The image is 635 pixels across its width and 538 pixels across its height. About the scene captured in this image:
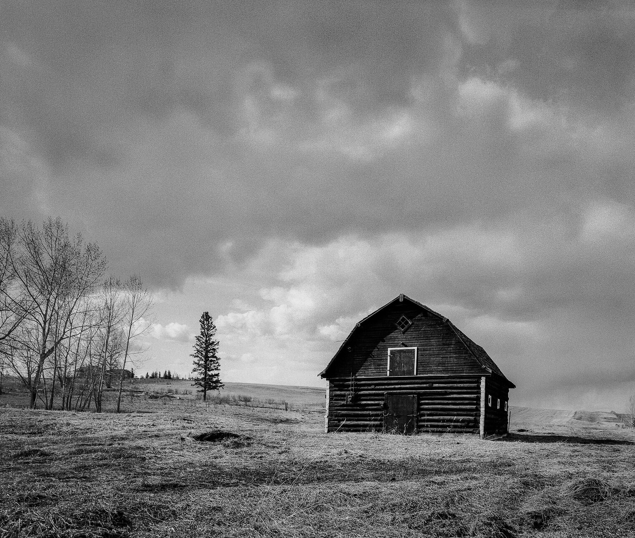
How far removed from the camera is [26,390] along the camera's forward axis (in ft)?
219

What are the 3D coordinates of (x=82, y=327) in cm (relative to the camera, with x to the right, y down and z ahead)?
(-1795, 447, 3903)

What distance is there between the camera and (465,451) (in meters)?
19.0

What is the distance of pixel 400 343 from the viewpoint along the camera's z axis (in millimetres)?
28266

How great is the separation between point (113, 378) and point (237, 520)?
62.5 m

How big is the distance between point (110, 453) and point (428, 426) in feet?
56.7

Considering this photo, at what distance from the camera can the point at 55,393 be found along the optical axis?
50.5 m

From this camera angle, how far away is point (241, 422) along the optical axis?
102 feet

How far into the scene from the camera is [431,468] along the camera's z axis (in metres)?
14.5

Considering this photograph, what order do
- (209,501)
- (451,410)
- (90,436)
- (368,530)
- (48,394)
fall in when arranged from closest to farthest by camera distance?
(368,530) → (209,501) → (90,436) → (451,410) → (48,394)

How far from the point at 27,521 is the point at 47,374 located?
37.3m

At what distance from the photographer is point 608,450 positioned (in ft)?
75.3

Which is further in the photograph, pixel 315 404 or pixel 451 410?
pixel 315 404

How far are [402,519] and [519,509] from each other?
2437 millimetres

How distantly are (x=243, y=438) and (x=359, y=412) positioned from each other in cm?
1058

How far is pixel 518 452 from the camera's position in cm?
1956

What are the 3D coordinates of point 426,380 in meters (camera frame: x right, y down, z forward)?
(5.86, 6.01, 27.48)

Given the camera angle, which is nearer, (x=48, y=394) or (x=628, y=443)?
(x=628, y=443)

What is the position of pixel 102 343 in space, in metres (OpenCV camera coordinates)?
(-18.83, 6.58, 44.88)

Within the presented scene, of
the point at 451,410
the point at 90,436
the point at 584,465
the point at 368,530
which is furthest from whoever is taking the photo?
the point at 451,410

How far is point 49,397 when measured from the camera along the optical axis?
7138 centimetres

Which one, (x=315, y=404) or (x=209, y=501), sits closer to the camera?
(x=209, y=501)

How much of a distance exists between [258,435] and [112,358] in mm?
26955
